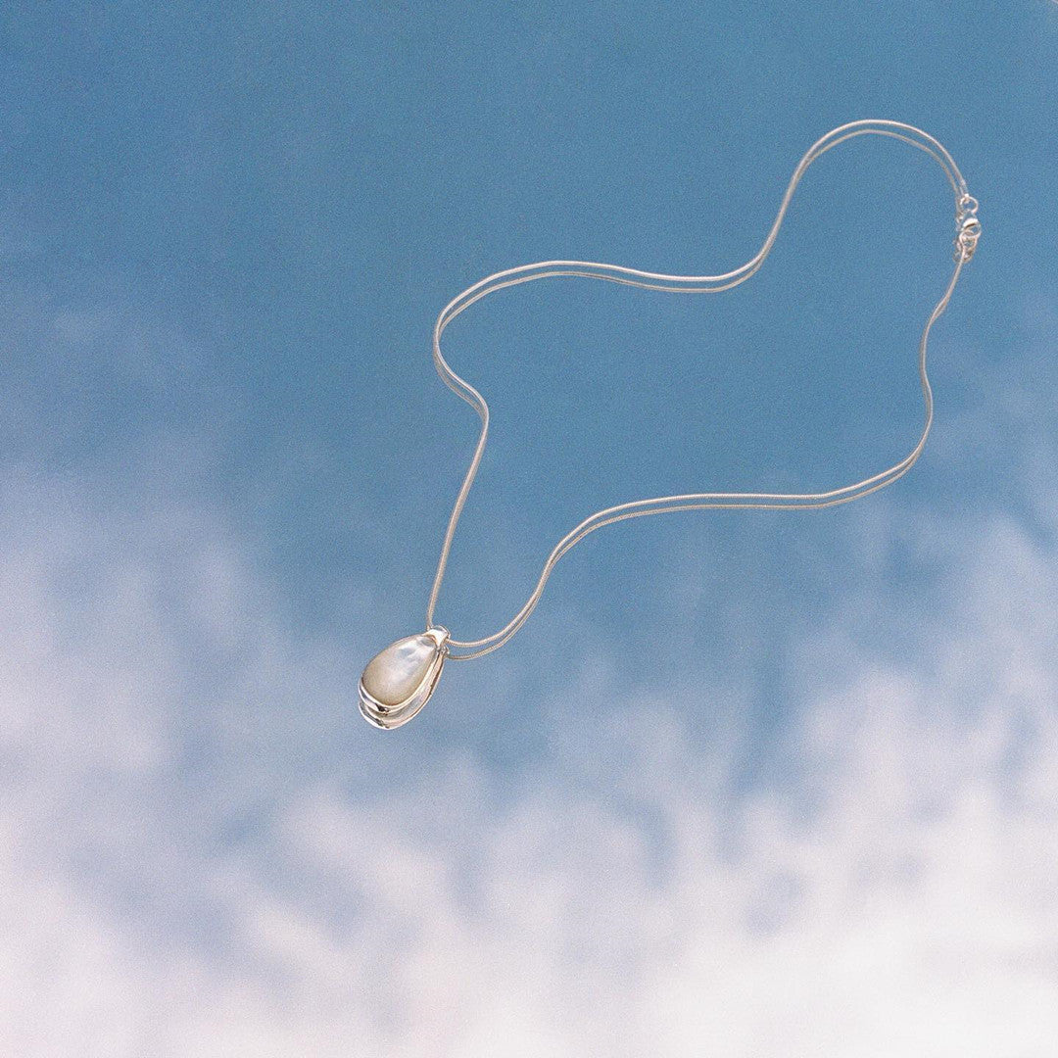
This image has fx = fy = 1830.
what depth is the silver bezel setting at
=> The depth is 37.1 centimeters.
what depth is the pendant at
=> The depth is 36.8 centimeters.
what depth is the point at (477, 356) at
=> The depth is 48.9 centimeters.
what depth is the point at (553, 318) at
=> The depth is 50.0 centimeters.
